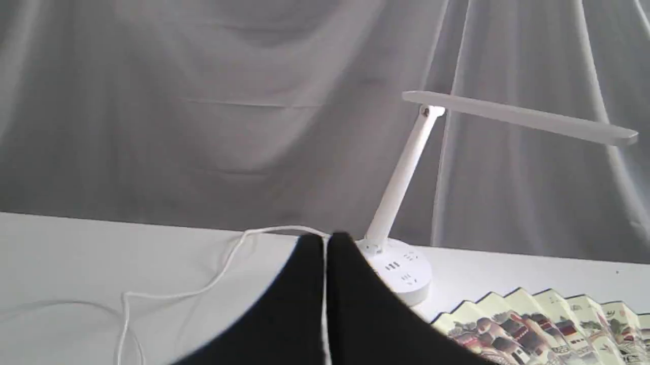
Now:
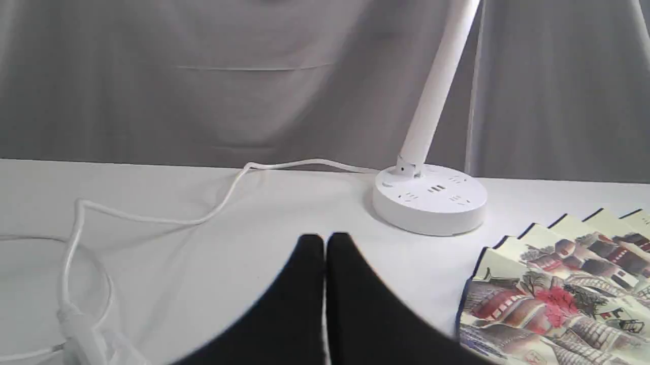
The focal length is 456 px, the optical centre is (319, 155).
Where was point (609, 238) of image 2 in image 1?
[519, 316]
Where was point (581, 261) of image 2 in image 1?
[492, 338]
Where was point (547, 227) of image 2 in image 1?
[474, 303]
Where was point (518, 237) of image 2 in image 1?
[450, 313]
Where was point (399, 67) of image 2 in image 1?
[382, 110]
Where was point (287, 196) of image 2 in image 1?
[274, 263]
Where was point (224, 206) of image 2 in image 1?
[223, 273]
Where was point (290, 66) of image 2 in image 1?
[284, 103]
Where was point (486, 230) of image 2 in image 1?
[427, 304]
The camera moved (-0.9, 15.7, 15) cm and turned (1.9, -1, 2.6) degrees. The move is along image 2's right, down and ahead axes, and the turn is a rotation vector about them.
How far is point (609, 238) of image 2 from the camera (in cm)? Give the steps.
Same point in image 1: (519, 316)
Lens distortion: small
Corrected for the turn = (519, 316) rotated by (-1.9, 1, -2.6) degrees = (539, 325)
Disparity in y = 325 - 238 = 87 px
Pixels from centre = 325 - 155 = 170 px
Depth = (focal length * move down - pixels from centre * move ahead) / disparity = (456 * 15.7 - 170 * 15) / 87 = (7159.2 - 2550) / 87 = 4609.2 / 87 = 53.0 cm
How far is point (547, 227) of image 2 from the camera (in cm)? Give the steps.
Same point in image 1: (474, 303)
Lens distortion: small
Corrected for the turn = (474, 303) rotated by (-1.9, 1, -2.6) degrees = (492, 313)
Disparity in y = 313 - 227 = 86 px
Pixels from centre = 313 - 155 = 158 px
Depth = (focal length * move down - pixels from centre * move ahead) / disparity = (456 * 15.7 - 158 * 15) / 86 = (7159.2 - 2370) / 86 = 4789.2 / 86 = 55.7 cm
